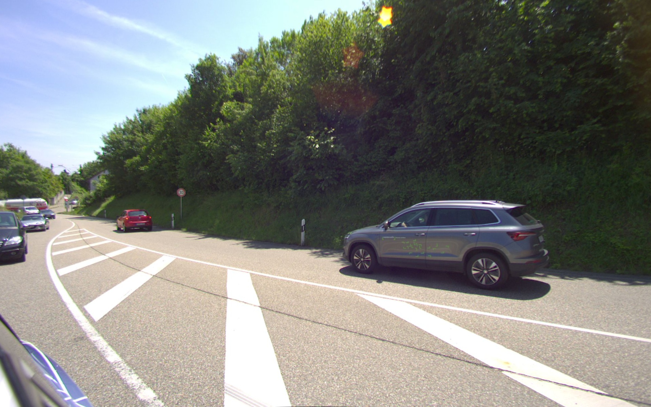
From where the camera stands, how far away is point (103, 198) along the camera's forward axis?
60.8 metres

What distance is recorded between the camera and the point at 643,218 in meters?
8.30

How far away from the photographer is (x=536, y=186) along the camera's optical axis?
10020 millimetres

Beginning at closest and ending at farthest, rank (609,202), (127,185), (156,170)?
(609,202), (156,170), (127,185)

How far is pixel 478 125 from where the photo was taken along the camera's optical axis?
11.1 metres

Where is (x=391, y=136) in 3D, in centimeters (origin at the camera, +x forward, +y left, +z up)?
(1411, -298, 268)

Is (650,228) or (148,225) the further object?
(148,225)

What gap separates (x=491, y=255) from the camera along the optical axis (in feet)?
19.9

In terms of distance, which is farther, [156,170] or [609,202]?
[156,170]

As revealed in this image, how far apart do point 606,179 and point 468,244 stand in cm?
586

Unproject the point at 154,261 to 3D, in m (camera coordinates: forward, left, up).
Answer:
(10.71, 5.25, -1.81)

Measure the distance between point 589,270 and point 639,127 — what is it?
733cm

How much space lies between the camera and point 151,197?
3972 cm

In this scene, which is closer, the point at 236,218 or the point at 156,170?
the point at 236,218

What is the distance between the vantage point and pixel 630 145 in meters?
9.52

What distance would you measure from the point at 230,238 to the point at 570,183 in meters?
15.0

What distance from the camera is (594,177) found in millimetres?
9189

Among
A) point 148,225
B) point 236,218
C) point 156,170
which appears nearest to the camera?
point 236,218

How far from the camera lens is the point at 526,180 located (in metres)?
10.5

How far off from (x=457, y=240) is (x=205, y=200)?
78.3ft

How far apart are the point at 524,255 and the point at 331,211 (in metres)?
9.54

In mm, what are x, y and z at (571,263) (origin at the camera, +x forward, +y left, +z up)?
(5597, -4150, -982)

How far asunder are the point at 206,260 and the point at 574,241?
9389mm
